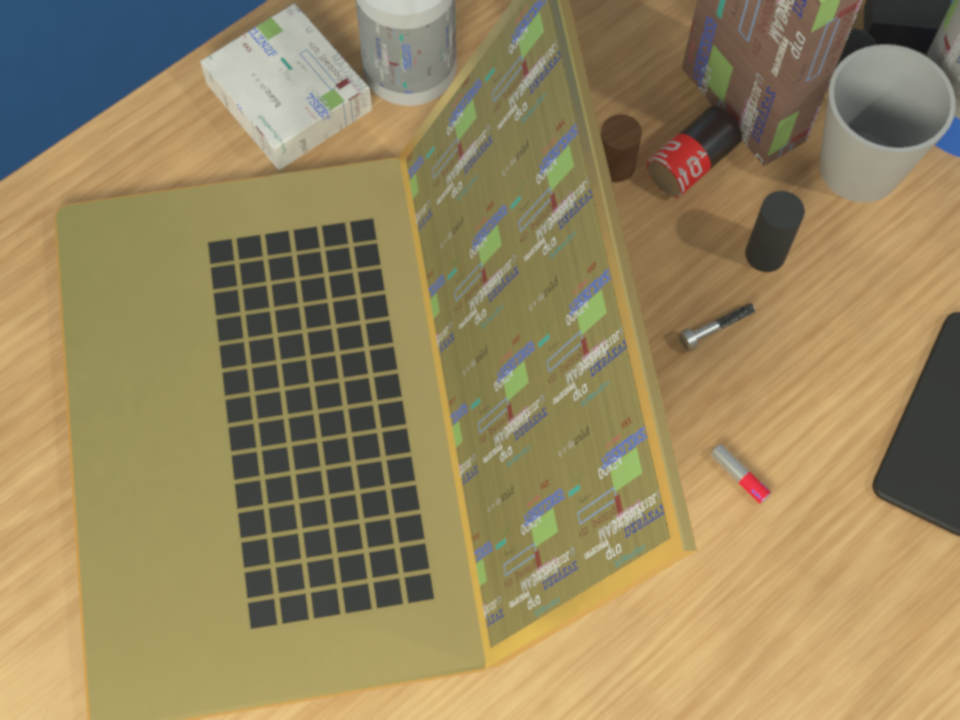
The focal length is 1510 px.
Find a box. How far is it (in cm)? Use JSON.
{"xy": [287, 85], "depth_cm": 103.0}
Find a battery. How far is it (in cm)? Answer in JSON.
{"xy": [740, 473], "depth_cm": 94.3}
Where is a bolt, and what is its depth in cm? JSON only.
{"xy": [713, 327], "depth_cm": 98.1}
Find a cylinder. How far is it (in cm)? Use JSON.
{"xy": [621, 145], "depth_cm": 99.7}
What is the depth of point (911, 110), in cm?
100.8
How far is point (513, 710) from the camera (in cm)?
89.4
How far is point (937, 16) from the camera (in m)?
1.06
